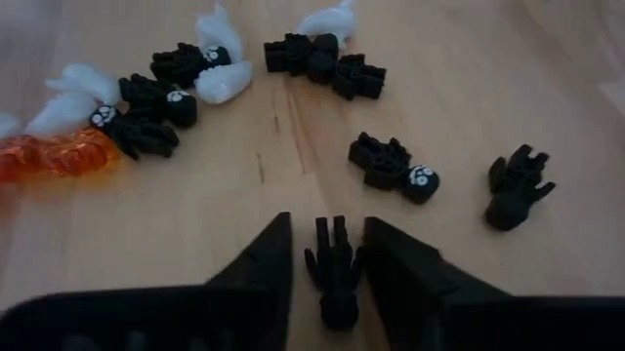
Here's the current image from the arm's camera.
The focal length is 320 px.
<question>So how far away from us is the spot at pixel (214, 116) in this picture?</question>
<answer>133 mm</answer>
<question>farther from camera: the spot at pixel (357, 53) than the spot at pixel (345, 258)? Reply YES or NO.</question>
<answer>YES</answer>
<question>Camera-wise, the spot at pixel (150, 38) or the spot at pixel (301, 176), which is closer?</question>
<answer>The spot at pixel (301, 176)</answer>
